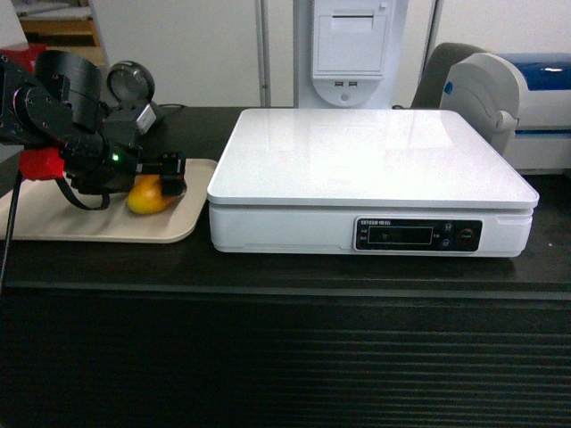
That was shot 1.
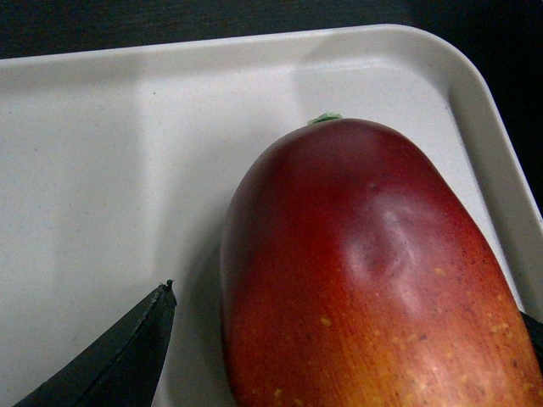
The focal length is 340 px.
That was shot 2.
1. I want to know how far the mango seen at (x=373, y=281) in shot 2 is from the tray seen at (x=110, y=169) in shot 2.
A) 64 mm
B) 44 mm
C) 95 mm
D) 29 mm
C
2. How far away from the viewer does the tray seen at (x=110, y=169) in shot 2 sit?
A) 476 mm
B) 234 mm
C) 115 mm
C
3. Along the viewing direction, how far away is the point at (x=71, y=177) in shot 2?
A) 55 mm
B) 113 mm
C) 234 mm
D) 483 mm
B
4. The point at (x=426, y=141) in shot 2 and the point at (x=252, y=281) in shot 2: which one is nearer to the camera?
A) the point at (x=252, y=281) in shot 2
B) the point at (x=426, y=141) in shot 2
A
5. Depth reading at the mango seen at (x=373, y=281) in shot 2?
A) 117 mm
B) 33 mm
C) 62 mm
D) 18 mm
C
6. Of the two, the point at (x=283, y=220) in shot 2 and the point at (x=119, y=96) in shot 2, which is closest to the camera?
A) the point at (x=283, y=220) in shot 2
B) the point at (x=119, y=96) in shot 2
A
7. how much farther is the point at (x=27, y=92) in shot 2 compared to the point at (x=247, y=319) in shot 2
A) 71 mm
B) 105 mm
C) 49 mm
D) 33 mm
C
